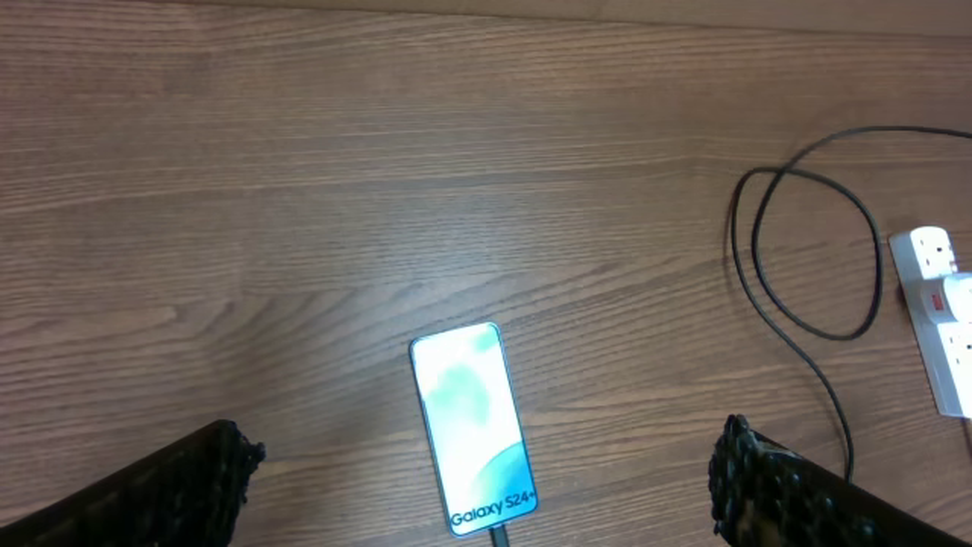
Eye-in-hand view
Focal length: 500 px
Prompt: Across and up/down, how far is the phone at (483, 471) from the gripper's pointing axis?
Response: It's 0.002 meters to the left and 0.244 meters down in the gripper's frame.

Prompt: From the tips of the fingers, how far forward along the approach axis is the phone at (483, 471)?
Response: Around 0.215 meters to go.

